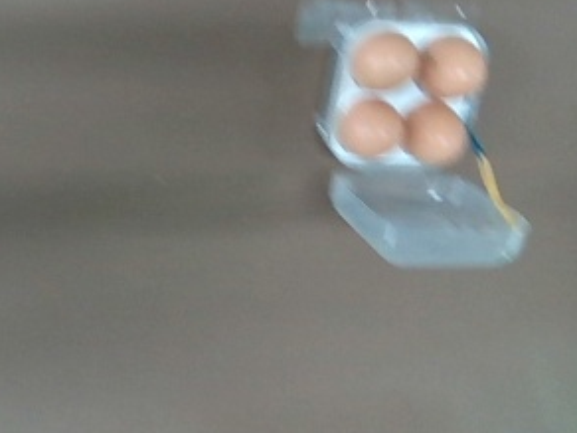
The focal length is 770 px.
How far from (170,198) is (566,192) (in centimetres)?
32.9

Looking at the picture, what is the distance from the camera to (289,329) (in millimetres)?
636

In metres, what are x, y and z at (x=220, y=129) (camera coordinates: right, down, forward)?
(-0.049, -0.062, 0.543)

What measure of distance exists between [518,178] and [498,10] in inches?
5.51

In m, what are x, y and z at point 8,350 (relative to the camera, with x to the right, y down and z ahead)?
(-0.213, 0.103, 0.559)

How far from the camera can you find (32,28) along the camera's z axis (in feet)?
1.541

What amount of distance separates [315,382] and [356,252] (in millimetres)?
125

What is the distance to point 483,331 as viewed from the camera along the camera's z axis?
2.314ft

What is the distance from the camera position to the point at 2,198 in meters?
0.509

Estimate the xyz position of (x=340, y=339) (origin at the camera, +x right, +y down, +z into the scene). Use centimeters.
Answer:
(4.1, 10.2, 65.7)

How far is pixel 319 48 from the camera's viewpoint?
1.778 feet

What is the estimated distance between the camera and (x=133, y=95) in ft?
1.678

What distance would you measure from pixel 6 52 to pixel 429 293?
15.52 inches

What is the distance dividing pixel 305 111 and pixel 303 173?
0.047m

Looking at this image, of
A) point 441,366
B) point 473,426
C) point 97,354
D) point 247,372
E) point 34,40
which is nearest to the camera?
point 34,40

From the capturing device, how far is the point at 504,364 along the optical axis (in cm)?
73.2

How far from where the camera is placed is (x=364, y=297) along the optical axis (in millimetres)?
647

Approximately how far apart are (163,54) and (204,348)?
24.2 cm

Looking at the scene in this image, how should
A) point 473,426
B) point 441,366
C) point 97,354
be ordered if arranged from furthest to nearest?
point 473,426 > point 441,366 > point 97,354

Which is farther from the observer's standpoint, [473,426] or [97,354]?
[473,426]

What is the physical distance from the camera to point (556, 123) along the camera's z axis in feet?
2.074

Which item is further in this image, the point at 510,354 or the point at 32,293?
the point at 510,354
